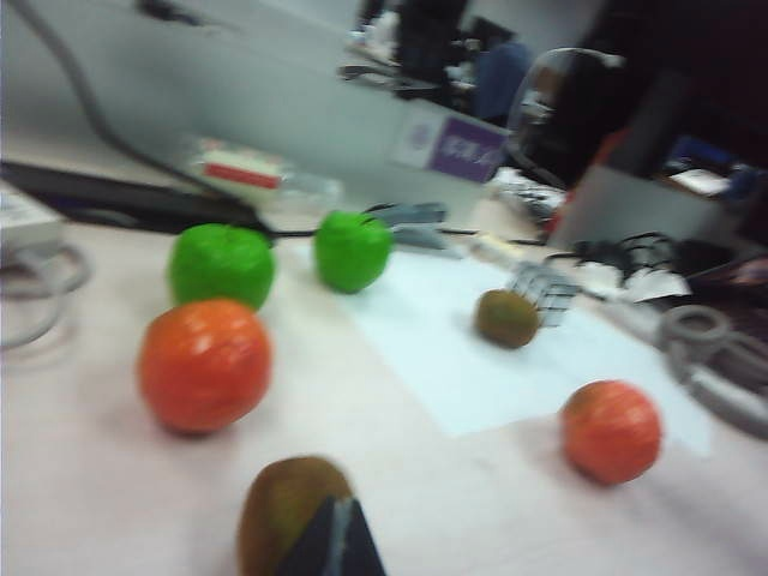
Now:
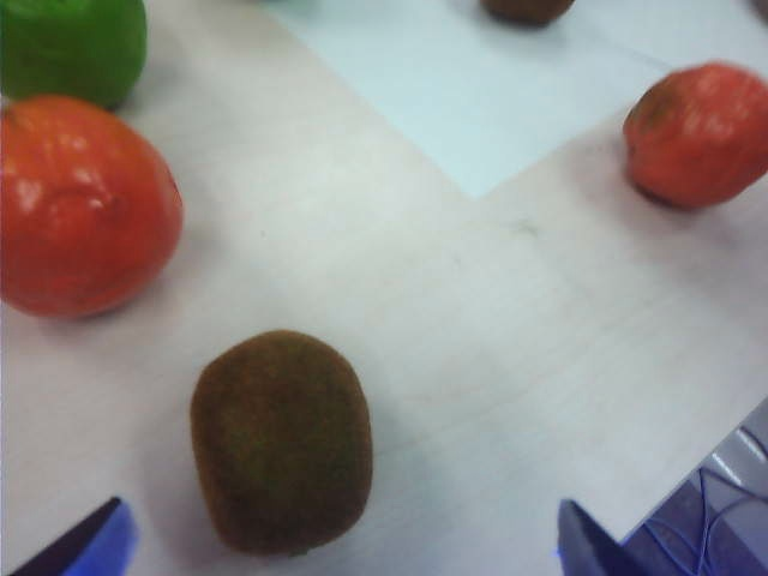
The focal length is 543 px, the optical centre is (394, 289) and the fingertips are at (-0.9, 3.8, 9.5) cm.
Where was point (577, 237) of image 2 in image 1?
[521, 480]
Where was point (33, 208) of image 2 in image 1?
[204, 351]
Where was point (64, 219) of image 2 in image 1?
[219, 359]
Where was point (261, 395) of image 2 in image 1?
[304, 476]
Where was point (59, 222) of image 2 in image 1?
[216, 360]
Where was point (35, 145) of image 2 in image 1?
[218, 321]
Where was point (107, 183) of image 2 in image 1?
[248, 347]
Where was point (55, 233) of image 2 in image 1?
[211, 366]
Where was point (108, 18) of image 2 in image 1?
[257, 278]
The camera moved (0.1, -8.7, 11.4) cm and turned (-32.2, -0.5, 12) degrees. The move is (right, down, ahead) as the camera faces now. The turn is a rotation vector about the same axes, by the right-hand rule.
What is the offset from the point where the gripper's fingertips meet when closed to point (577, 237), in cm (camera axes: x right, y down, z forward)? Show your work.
In image 1: (521, 480)
Lens distortion: small
With the camera's turn undone = (521, 480) rotated by (32.2, 0.5, -12) degrees = (528, 137)
Shift in y = 137 − 237 = -100 px
Pixels from centre = 137 − 289 = -152 px
Depth = (focal length × move down − pixels from centre × move ahead) / shift = (543 × (-8.7) − (-152) × 11.4) / (-100) = (-4724.1 − (-1732.8)) / (-100) = -2991.3 / (-100) = 29.9 cm
Right of the camera = (x − centre x) × depth / focal length = (577 − 394) × 29.9 / 543 = 10.1 cm
Down from the camera = (y − centre y) × depth / focal length = (237 − 289) × 29.9 / 543 = -2.9 cm
Offset = (right, down, depth) − fingertips = (10.1, -2.9, 29.9) − (-0.9, 3.8, 9.5) = (11.0, -6.7, 20.4) cm
Between the fingers? no
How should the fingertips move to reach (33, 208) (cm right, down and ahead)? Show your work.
In image 1: (204, 351)
Lens distortion: small
With the camera's turn undone = (204, 351) rotated by (32.2, 0.5, -12) degrees = (179, 74)
Shift in x = 179 − 33 = 146 px
Pixels from centre = 179 − 394 = -215 px
Depth = (focal length × move right − pixels from centre × move ahead) / shift = (543 × 0.1 − (-215) × 11.4) / 146 = (54.3 − (-2451)) / 146 = 2505.3 / 146 = 17.2 cm
Right of the camera = (x − centre x) × depth / focal length = (33 − 394) × 17.2 / 543 = -11.4 cm
Down from the camera = (y − centre y) × depth / focal length = (208 − 289) × 17.2 / 543 = -2.6 cm
Offset = (right, down, depth) − fingertips = (-11.4, -2.6, 17.2) − (-0.9, 3.8, 9.5) = (-10.5, -6.4, 7.7) cm
Between the fingers? no
